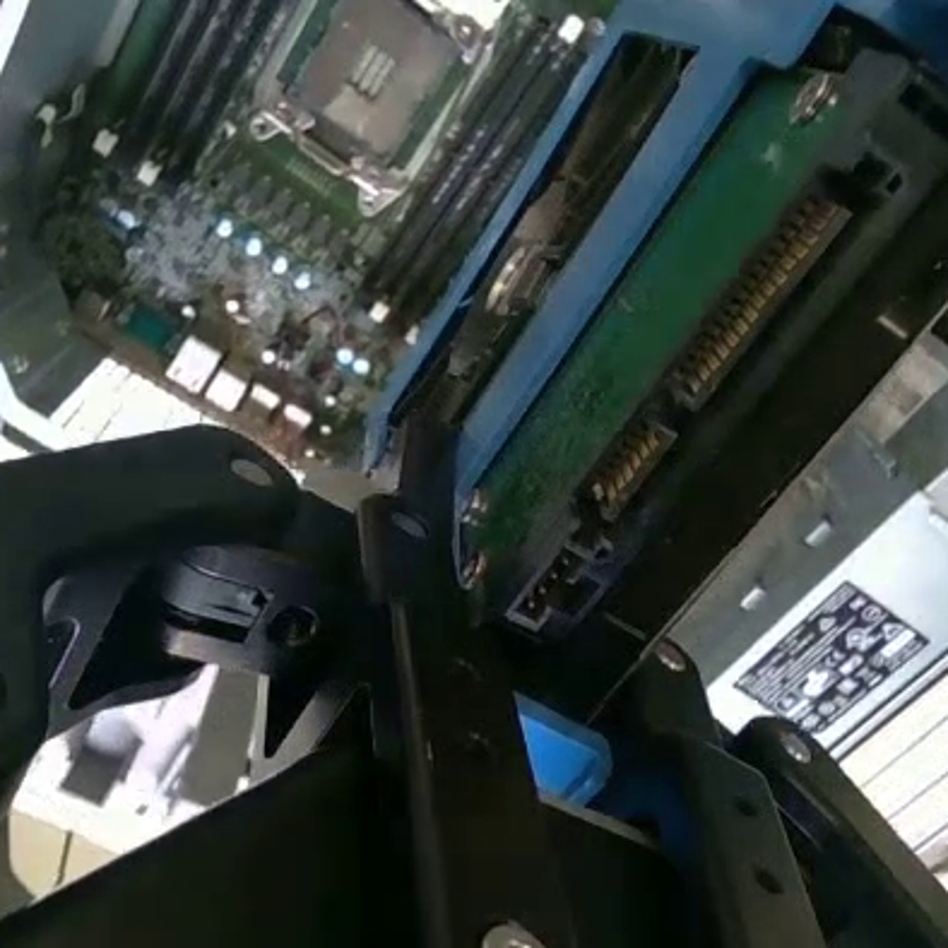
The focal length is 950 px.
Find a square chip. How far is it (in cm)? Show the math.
Location: (381, 63)
Edge pixels: (319, 45), (438, 107)
Size in pixels = sqrt((438 - 319)**2 + (107 - 45)**2) = 134 px
Actual size ~ 5.6 cm
Distance = focal length * actual size / size in pixels = 950 * 5.6 / 134 = 39.7 cm
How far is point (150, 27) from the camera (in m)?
0.394
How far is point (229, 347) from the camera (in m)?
0.461
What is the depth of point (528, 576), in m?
0.113
